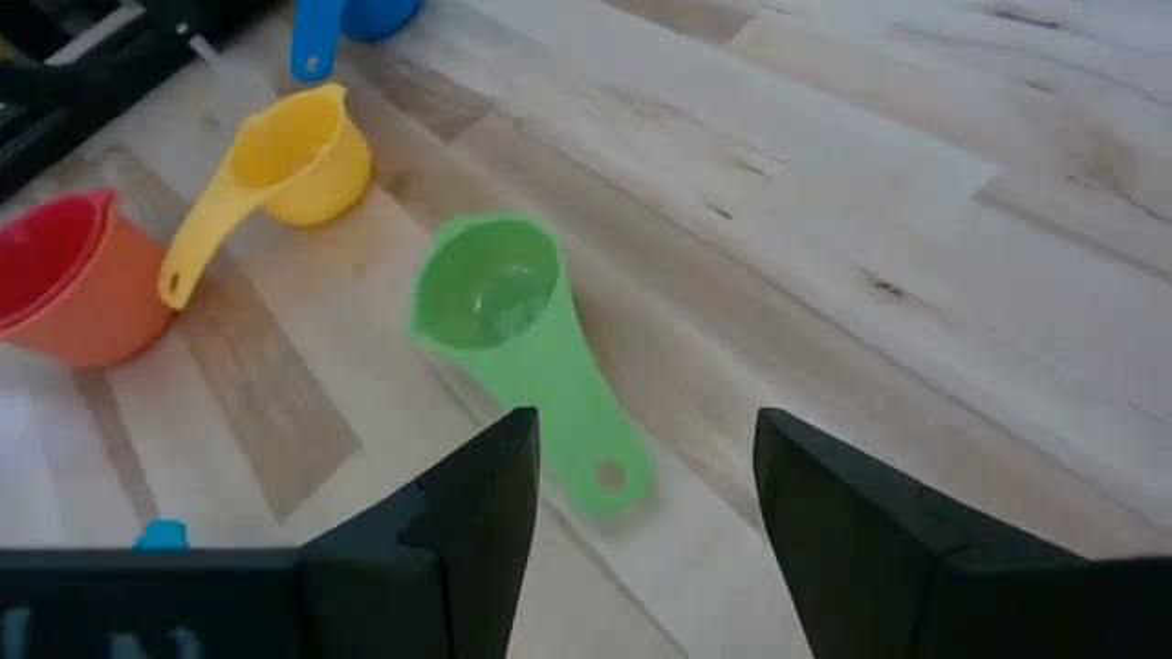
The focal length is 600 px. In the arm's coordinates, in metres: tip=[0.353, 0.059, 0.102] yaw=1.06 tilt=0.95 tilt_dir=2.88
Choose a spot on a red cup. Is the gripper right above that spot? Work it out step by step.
Red cup: pixel (83, 310)
Spot straight below the gripper: (734, 553)
Gap right in the image ≈ -0.282 m
Gap up in the image ≈ 0.115 m
Image right, in the arm's axes = (cos(yaw), sin(yaw)) = (cos(1.06), sin(1.06)) = (0.489, 0.872)
Image up, in the arm's axes = (-sin(yaw), cos(yaw)) = (-0.872, 0.489)
Move = gap right × image right + gap up × image up = -0.282 × (0.489, 0.872) + 0.115 × (-0.872, 0.489) = (-0.238, -0.190) m
New position = tip + move = (0.353, 0.059) + (-0.238, -0.190) = (0.115, -0.131) m
Distance to move = √((-0.238)² + (-0.190)²) = 0.305 m
Lined up (within 0.02 m)? 0.305 ≥ 0.02, so no
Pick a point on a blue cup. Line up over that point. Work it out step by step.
Blue cup: pixel (319, 37)
Spot straight below the gripper: (734, 553)
Gap right in the image ≈ -0.203 m
Gap up in the image ≈ 0.299 m
Image right, in the arm's axes = (cos(yaw), sin(yaw)) = (cos(1.06), sin(1.06)) = (0.489, 0.872)
Image up, in the arm's axes = (-sin(yaw), cos(yaw)) = (-0.872, 0.489)
Move = gap right × image right + gap up × image up = -0.203 × (0.489, 0.872) + 0.299 × (-0.872, 0.489) = (-0.360, -0.031) m
New position = tip + move = (0.353, 0.059) + (-0.360, -0.031) = (-0.007, 0.028) m
Distance to move = √((-0.360)² + (-0.031)²) = 0.361 m
Already lined up (within 0.02 m)? 0.361 ≥ 0.02, so no
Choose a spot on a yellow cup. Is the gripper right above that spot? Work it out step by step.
Yellow cup: pixel (319, 163)
Spot straight below the gripper: (734, 553)
Gap right in the image ≈ -0.179 m
Gap up in the image ≈ 0.193 m
Image right, in the arm's axes = (cos(yaw), sin(yaw)) = (cos(1.06), sin(1.06)) = (0.489, 0.872)
Image up, in the arm's axes = (-sin(yaw), cos(yaw)) = (-0.872, 0.489)
Move = gap right × image right + gap up × image up = -0.179 × (0.489, 0.872) + 0.193 × (-0.872, 0.489) = (-0.256, -0.062) m
New position = tip + move = (0.353, 0.059) + (-0.256, -0.062) = (0.097, -0.003) m
Distance to move = √((-0.256)² + (-0.062)²) = 0.263 m
Lined up (within 0.02 m)? 0.263 ≥ 0.02, so no
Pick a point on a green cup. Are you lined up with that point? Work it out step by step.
Green cup: pixel (495, 319)
Spot straight below the gripper: (734, 553)
Gap right in the image ≈ -0.090 m
Gap up in the image ≈ 0.103 m
Image right, in the arm's axes = (cos(yaw), sin(yaw)) = (cos(1.06), sin(1.06)) = (0.489, 0.872)
Image up, in the arm's axes = (-sin(yaw), cos(yaw)) = (-0.872, 0.489)
Move = gap right × image right + gap up × image up = -0.090 × (0.489, 0.872) + 0.103 × (-0.872, 0.489) = (-0.134, -0.028) m
New position = tip + move = (0.353, 0.059) + (-0.134, -0.028) = (0.219, 0.031) m
Distance to move = √((-0.134)² + (-0.028)²) = 0.137 m
Lined up (within 0.02 m)? 0.137 ≥ 0.02, so no
